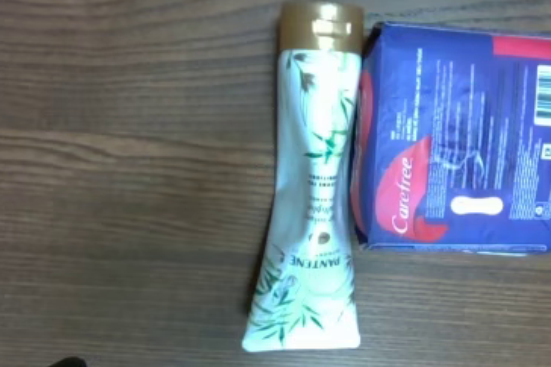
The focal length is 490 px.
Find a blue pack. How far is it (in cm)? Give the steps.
Pixel: (459, 181)
Endpoints: (456, 249), (472, 30)
Size in pixels = √((472 - 456)² + (249 - 30)²) = 220 px
Actual size ≈ 12.0 cm
Depth = focal length · actual size / size in pixels = 490 · 12.0 / 220 = 26.7 cm
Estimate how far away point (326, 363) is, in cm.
34.0
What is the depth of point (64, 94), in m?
0.298
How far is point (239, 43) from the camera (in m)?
0.303
